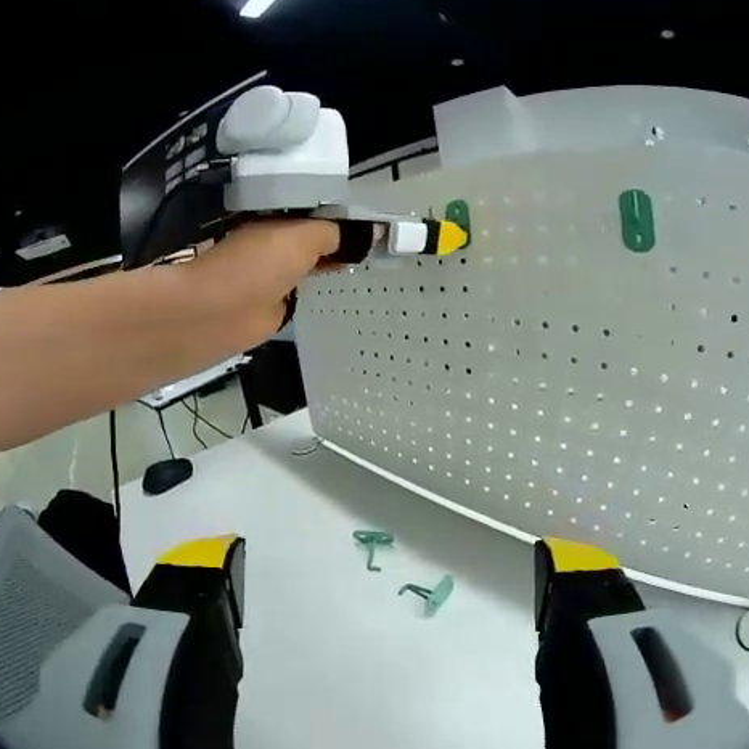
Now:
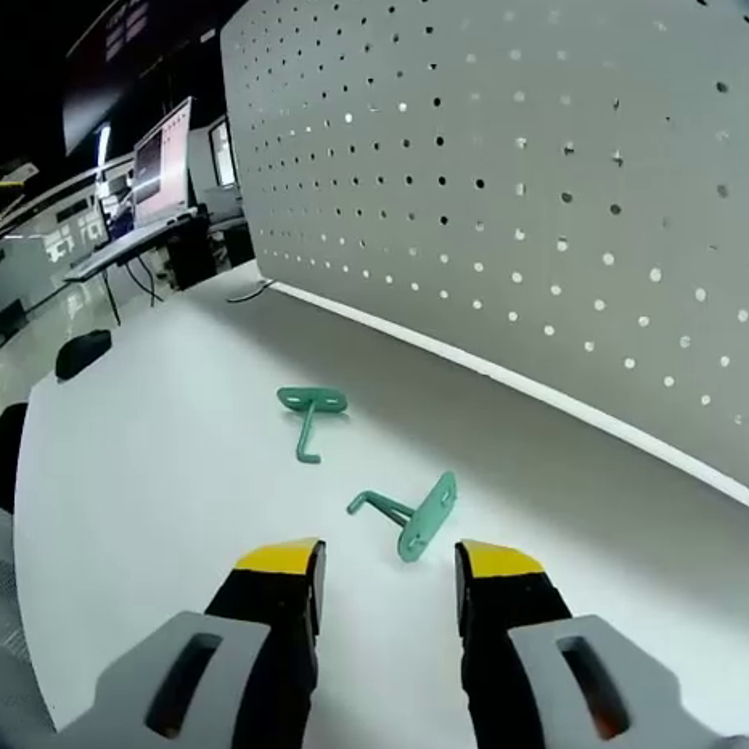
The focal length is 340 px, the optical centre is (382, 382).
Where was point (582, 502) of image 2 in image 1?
[521, 586]
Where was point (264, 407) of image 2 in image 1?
[341, 539]
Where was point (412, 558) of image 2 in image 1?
[431, 615]
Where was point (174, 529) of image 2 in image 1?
[296, 606]
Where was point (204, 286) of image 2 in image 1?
[265, 433]
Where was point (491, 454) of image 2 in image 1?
[472, 564]
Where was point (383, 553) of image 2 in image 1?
[417, 612]
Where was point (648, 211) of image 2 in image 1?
[555, 440]
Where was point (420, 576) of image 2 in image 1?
[436, 621]
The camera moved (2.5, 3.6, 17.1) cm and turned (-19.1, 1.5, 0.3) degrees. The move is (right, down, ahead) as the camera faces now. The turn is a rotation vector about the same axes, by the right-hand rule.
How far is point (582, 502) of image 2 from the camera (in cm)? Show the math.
Same point in image 1: (521, 586)
Lens distortion: too large to triangulate
Estimated depth ~ 14.3 cm
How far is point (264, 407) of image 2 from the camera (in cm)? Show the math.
Same point in image 1: (341, 539)
Lens distortion: too large to triangulate
Estimated depth ~ 22.5 cm
